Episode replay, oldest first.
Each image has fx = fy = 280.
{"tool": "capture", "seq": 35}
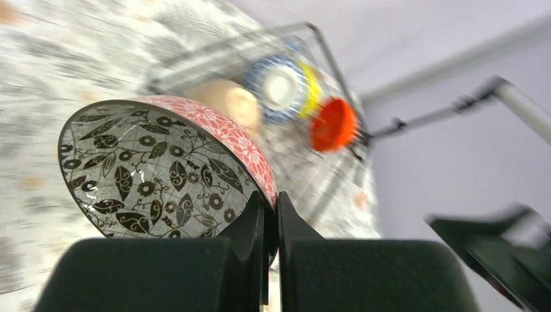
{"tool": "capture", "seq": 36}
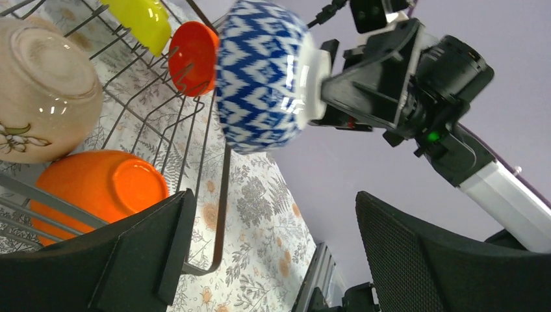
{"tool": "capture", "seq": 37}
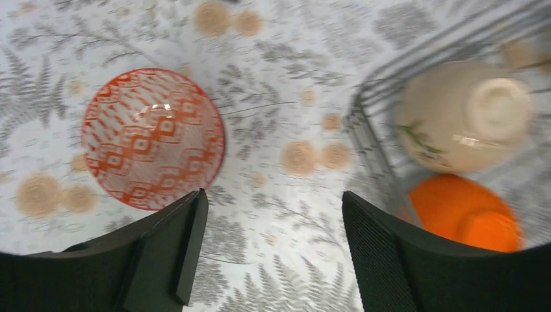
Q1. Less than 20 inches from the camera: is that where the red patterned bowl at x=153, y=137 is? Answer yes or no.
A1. Yes

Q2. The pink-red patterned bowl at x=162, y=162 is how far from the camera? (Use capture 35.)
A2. ~6.9 inches

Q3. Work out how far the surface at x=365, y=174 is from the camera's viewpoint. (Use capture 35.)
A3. ~31.9 inches

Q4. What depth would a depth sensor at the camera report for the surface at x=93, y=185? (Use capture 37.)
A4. ~11.7 inches

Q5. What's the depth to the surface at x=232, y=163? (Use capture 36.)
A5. ~22.6 inches

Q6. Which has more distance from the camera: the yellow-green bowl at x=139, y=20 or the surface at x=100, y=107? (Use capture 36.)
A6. The yellow-green bowl at x=139, y=20

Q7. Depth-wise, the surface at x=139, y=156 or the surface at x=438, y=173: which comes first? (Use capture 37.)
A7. The surface at x=139, y=156

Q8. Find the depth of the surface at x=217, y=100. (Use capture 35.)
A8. ~13.7 inches

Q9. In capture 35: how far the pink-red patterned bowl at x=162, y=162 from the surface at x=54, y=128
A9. ~7.6 inches

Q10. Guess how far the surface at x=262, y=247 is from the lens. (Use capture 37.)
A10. ~12.2 inches

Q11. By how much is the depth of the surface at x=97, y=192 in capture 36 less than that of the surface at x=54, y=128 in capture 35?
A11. 2.6 inches

